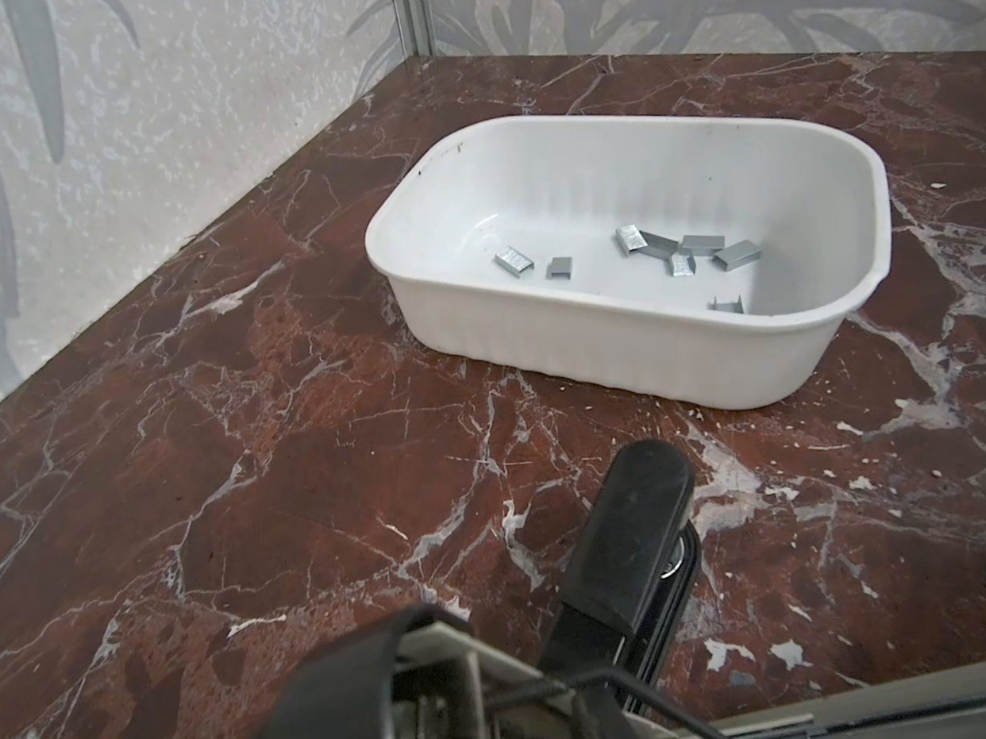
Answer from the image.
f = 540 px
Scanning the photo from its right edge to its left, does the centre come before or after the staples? after
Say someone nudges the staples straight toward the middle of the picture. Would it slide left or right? left
